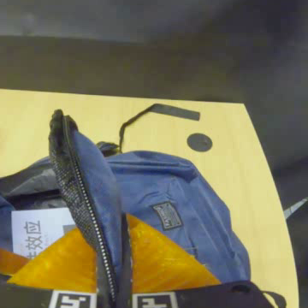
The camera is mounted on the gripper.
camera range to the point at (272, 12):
46 centimetres
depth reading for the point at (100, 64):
60 centimetres
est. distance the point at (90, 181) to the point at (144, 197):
33 centimetres
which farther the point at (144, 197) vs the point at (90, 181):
The point at (144, 197)
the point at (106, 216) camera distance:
12 centimetres
